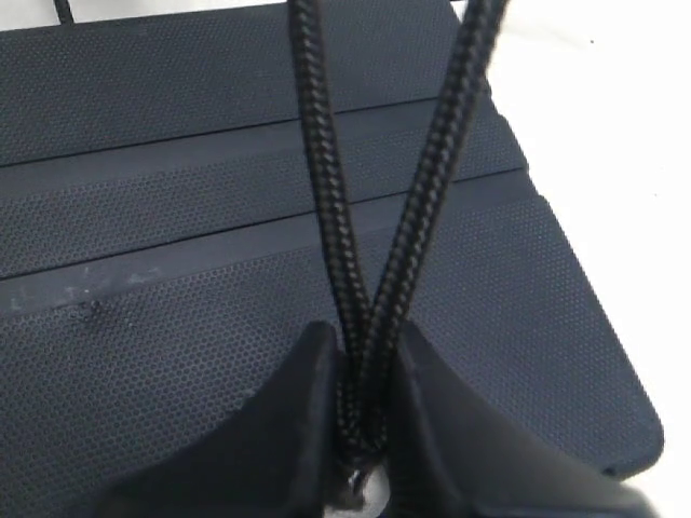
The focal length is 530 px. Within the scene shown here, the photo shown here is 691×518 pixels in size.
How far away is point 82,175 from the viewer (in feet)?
0.56

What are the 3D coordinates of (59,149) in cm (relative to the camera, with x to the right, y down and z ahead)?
(-9.2, -2.9, 17.3)

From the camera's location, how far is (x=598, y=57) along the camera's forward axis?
326 mm

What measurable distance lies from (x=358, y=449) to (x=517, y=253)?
0.11 meters

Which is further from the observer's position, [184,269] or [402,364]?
[184,269]

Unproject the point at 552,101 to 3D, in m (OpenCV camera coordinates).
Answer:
(0.118, -0.078, 0.305)

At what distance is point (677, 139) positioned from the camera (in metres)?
0.31

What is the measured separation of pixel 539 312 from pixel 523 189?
4.9 centimetres

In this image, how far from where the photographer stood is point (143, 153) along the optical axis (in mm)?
177

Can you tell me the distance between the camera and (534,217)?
19.8 cm

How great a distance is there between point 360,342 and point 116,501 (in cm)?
5.8

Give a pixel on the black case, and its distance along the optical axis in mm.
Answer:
(163, 271), 162 mm

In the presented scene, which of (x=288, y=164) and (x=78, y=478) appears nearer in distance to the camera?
(x=78, y=478)

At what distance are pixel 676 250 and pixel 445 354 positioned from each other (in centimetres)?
18.0

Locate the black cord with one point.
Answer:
[325, 183]

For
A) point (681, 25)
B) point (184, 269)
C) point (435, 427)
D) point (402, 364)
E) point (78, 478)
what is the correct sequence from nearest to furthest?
point (435, 427)
point (402, 364)
point (78, 478)
point (184, 269)
point (681, 25)

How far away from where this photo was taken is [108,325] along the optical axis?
15.3 centimetres

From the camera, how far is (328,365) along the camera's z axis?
0.10 meters

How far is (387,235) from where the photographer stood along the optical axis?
18.2 cm
